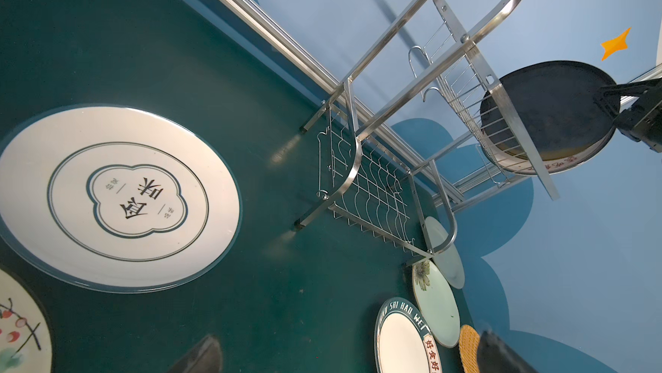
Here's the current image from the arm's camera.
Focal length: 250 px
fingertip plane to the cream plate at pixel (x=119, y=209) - 15.3 centimetres
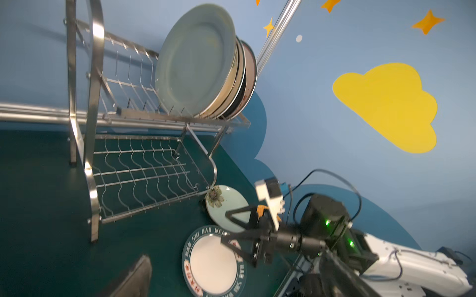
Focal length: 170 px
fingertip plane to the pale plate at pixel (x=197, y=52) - 36.3 centimetres
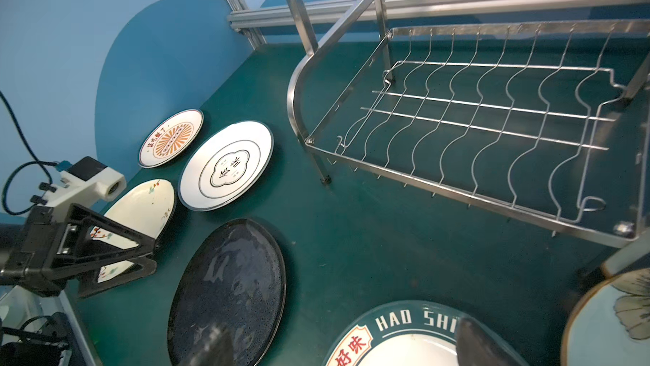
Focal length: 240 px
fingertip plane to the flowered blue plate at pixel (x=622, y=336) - 6.7 centimetres
